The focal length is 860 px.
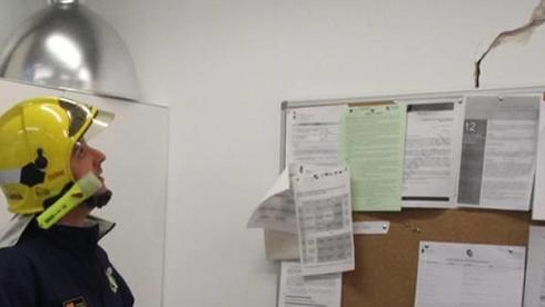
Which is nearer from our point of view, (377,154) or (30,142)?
(30,142)

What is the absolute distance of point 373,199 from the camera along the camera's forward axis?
2.50 meters

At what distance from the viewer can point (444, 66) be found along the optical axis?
8.04 feet

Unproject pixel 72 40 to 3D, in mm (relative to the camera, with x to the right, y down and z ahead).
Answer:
(-629, -355, 2681)

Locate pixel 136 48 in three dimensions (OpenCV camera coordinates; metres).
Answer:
(-0.50, -0.38, 3.11)

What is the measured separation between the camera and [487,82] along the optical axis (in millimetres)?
2378

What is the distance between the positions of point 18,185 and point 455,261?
117 cm

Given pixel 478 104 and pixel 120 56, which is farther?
pixel 120 56

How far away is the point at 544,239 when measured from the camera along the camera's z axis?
224 cm

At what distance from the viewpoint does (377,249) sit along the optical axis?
8.19 feet

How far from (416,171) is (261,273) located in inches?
24.7

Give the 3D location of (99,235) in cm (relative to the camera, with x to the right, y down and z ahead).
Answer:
(-47, 22, 232)

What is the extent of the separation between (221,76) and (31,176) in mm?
957

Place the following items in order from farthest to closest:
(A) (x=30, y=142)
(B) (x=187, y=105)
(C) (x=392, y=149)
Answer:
(B) (x=187, y=105)
(C) (x=392, y=149)
(A) (x=30, y=142)

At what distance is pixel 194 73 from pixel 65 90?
51 centimetres

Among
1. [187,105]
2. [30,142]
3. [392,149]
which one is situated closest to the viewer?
[30,142]

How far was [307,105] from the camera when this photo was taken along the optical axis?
8.71ft

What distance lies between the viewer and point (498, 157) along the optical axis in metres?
2.30

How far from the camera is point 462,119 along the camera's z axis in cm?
237

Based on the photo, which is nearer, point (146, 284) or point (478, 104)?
point (478, 104)

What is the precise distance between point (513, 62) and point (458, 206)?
0.41 m

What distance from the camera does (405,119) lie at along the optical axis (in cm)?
246

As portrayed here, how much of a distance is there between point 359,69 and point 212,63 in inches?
22.0
